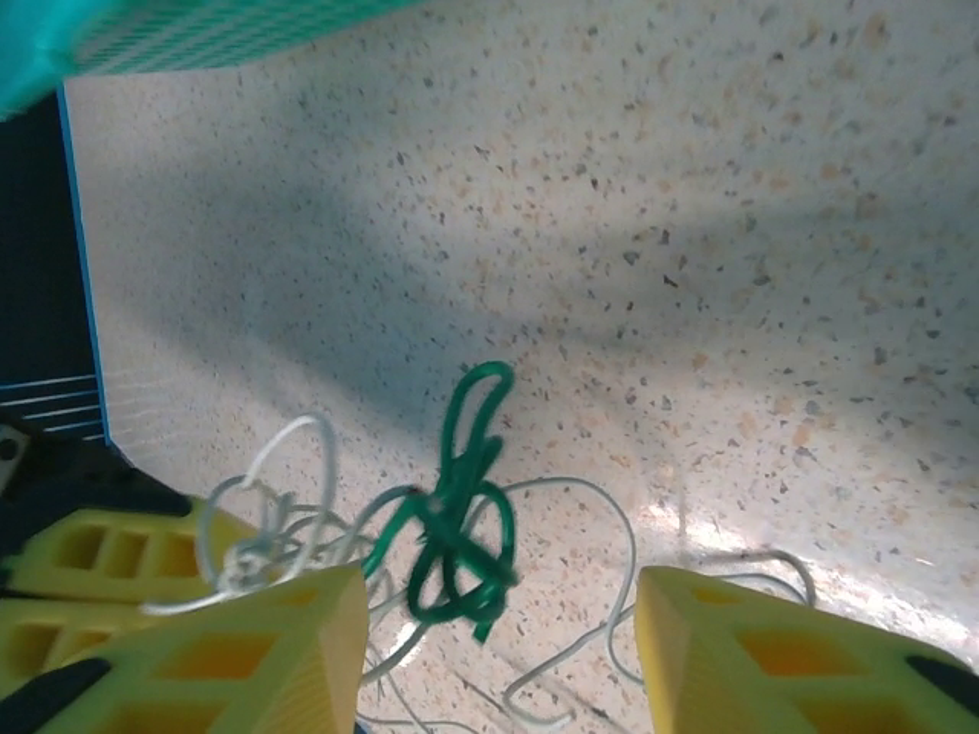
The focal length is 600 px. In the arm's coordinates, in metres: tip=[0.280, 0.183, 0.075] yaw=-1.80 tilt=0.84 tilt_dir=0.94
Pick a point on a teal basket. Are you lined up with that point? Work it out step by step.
Teal basket: at (52, 38)
Spot straight below the gripper: (704, 487)
Offset right in the image ≈ -0.063 m
Offset up in the image ≈ 0.088 m
Image right, in the arm's axes = (cos(yaw), sin(yaw)) = (cos(-1.80), sin(-1.80)) = (-0.227, -0.974)
Image up, in the arm's axes = (-sin(yaw), cos(yaw)) = (0.974, -0.227)
Move = offset right × image right + offset up × image up = -0.063 × (-0.227, -0.974) + 0.088 × (0.974, -0.227) = (0.100, 0.041) m
New position = tip + move = (0.280, 0.183) + (0.100, 0.041) = (0.380, 0.224) m
Distance to move = √(0.100² + 0.041²) = 0.108 m
Lined up (within 0.02 m)? 0.108 ≥ 0.02, so no
